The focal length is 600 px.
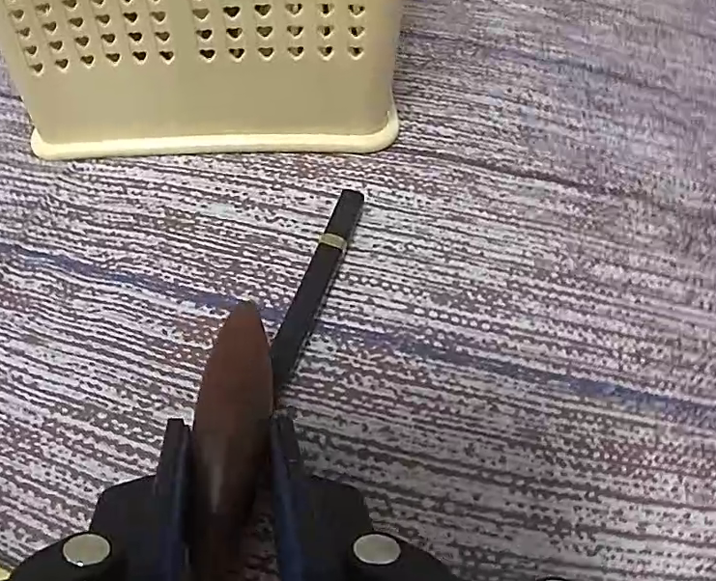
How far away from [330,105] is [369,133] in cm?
1.8

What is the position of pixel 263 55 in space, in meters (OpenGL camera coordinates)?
(-0.026, 0.071, -0.168)

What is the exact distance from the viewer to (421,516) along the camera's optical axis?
4.92 inches

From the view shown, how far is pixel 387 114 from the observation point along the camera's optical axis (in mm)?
195

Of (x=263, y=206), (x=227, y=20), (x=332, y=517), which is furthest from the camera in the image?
(x=263, y=206)

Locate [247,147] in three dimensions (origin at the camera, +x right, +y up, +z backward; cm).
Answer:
(-3.6, 4.8, -19.2)

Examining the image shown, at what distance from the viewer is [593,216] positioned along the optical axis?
0.603 ft

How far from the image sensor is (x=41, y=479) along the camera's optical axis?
0.121 meters

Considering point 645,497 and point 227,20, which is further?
point 227,20

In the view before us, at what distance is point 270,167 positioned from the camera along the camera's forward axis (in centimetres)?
18.9

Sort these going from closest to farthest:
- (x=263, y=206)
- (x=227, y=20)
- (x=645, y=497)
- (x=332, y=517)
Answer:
(x=332, y=517), (x=645, y=497), (x=227, y=20), (x=263, y=206)

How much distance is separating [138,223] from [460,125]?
118mm

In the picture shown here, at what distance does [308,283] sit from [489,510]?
0.074 meters

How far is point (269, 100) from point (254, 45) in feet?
0.070

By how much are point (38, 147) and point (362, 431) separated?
15.3 centimetres

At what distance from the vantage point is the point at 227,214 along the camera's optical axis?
6.90 inches

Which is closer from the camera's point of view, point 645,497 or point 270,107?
point 645,497

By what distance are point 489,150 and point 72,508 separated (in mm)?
170

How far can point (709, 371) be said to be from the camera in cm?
15.2

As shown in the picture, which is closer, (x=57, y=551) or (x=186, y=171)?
(x=57, y=551)

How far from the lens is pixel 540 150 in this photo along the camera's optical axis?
0.669ft

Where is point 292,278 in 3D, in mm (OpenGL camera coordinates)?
(-18, 3, -162)

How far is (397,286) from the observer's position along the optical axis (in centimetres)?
16.3
